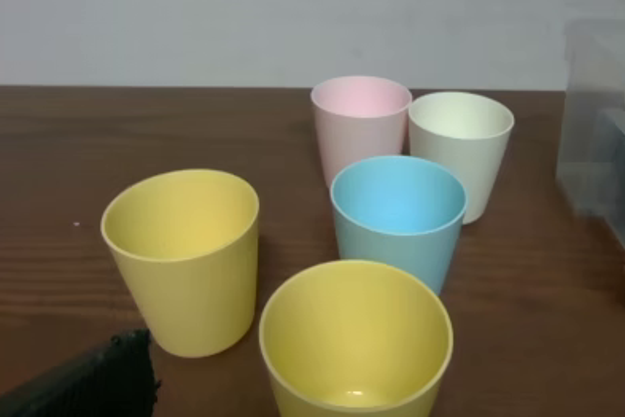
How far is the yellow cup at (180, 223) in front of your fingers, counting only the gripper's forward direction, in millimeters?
Looks like 178 millimeters.
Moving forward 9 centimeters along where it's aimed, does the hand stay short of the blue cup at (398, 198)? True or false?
true
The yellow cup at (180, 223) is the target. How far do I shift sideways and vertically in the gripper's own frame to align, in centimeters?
Shift 11.9 centimeters left and 8.4 centimeters down.
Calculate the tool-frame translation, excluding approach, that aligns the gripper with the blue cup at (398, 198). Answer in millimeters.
Move the gripper 5 millimeters right and 85 millimeters down.
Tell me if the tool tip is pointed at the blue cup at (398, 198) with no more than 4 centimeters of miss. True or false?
false
